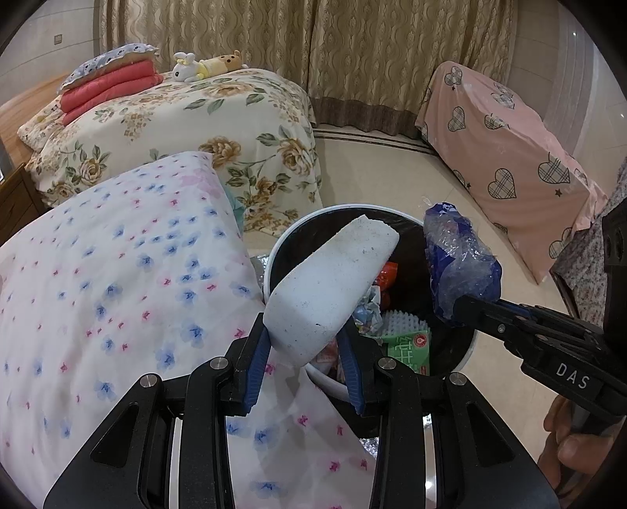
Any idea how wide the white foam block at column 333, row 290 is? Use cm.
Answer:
3 cm
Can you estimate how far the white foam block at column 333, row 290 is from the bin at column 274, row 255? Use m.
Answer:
0.12 m
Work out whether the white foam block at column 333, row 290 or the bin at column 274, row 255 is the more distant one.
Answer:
the bin
